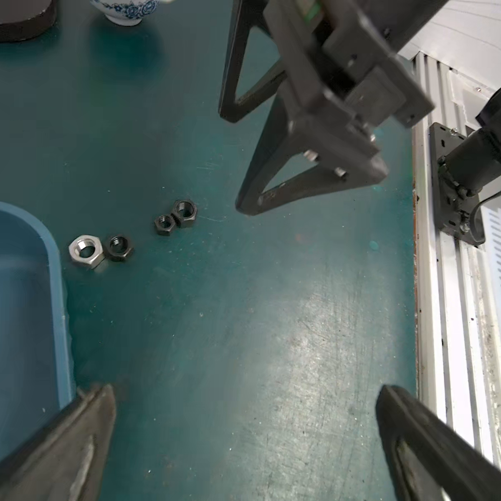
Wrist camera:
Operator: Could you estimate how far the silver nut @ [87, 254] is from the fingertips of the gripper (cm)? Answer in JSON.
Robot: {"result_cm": 19.6}
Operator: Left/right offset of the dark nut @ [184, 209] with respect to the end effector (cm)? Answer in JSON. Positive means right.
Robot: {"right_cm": -5.9}
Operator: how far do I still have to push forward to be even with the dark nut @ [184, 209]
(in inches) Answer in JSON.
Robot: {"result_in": 7.7}
